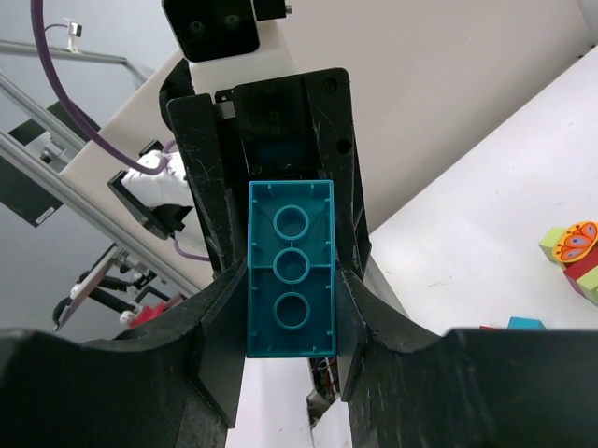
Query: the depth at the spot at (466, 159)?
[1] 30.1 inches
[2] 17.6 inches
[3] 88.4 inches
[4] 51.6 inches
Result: [1] 30.1 inches
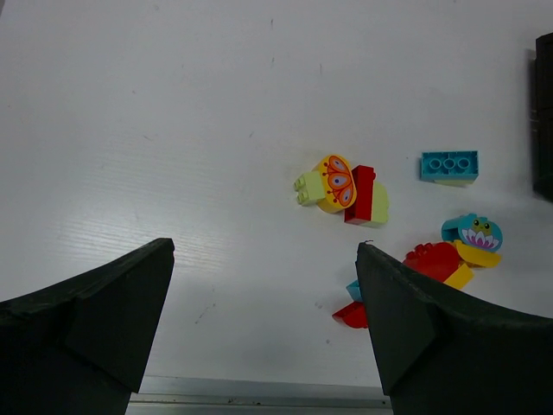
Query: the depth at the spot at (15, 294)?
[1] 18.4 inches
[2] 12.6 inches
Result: [2] 12.6 inches
